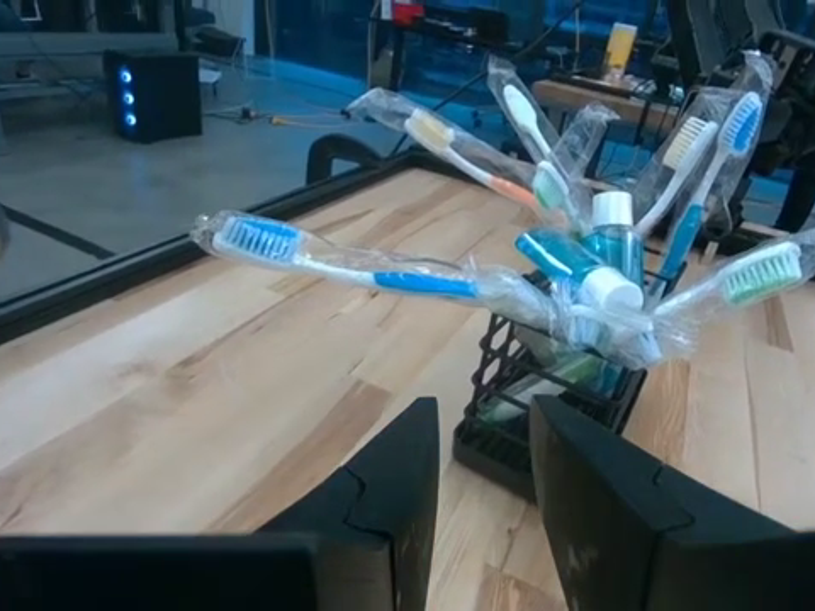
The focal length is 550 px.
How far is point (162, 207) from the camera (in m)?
2.639
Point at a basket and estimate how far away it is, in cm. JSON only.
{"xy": [491, 447], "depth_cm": 29.9}
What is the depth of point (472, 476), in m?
0.306
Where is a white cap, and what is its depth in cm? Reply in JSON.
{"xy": [608, 289], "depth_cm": 21.9}
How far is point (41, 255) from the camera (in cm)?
209.7
